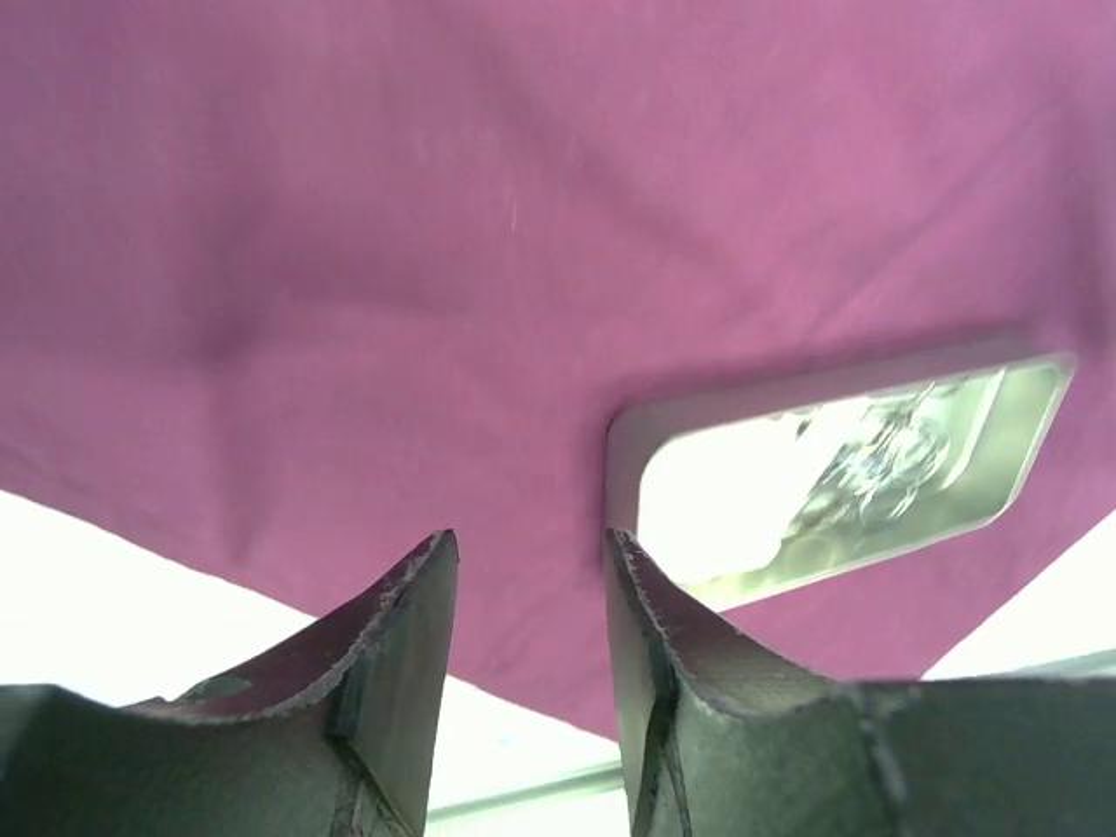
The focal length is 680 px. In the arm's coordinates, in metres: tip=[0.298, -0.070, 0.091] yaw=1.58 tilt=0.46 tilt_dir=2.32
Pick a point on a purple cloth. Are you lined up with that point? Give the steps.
Purple cloth: at (351, 260)
Spot straight below the gripper: (454, 383)
Gap right in the image ≈ -0.025 m
Gap up in the image ≈ 0.041 m
Image right, in the arm's axes = (cos(yaw), sin(yaw)) = (cos(1.58), sin(1.58)) = (-0.009, 1.000)
Image up, in the arm's axes = (-sin(yaw), cos(yaw)) = (-1.000, -0.009)
Move = gap right × image right + gap up × image up = -0.025 × (-0.009, 1.000) + 0.041 × (-1.000, -0.009) = (-0.041, -0.025) m
Target = tip + move = (0.298, -0.070) + (-0.041, -0.025) = (0.257, -0.095) m
Distance to move = √((-0.041)² + (-0.025)²) = 0.048 m
Lined up (within 0.02 m)? 0.048 ≥ 0.02, so no
